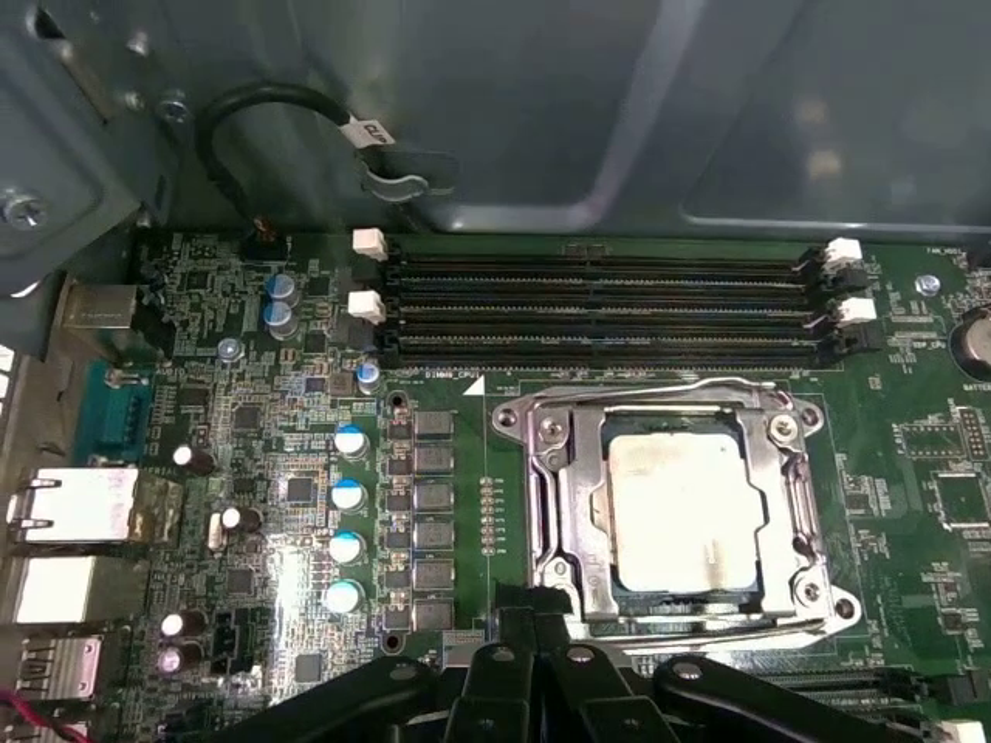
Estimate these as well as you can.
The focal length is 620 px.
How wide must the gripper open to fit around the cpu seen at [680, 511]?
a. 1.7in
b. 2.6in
a.
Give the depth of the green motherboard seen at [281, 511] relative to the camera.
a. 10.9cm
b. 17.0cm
b.
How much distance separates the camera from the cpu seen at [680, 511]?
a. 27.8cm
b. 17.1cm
b.
